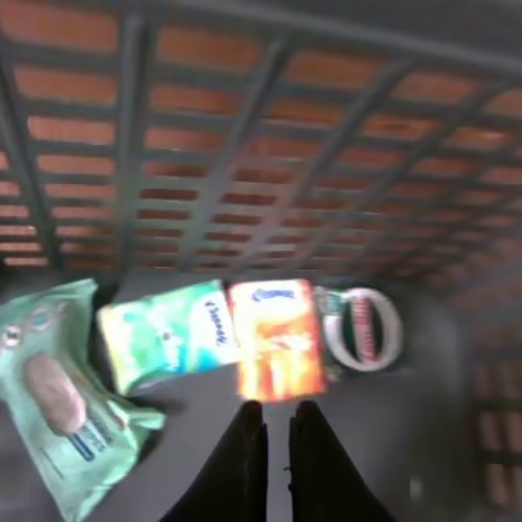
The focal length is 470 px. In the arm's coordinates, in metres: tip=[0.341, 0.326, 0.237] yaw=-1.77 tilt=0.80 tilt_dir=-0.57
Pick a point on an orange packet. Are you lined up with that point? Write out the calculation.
Orange packet: at (279, 337)
Spot straight below the gripper: (151, 406)
Error right in the picture ~ 0.070 m
Error up in the picture ~ 0.042 m
Picture right, in the arm's axes = (cos(yaw), sin(yaw)) = (cos(-1.77), sin(-1.77)) = (-0.198, -0.980)
Picture up, in the arm's axes = (-sin(yaw), cos(yaw)) = (0.980, -0.198)
Move = error right * picture right + error up * picture up = 0.070 * (-0.198, -0.980) + 0.042 * (0.980, -0.198) = (0.027, -0.077) m
Goal = tip + move = (0.341, 0.326) + (0.027, -0.077) = (0.368, 0.249) m
Distance to move = sqrt(0.027**2 + (-0.077)**2) = 0.082 m
Lined up (within 0.02 m)? 0.082 >= 0.02, so no
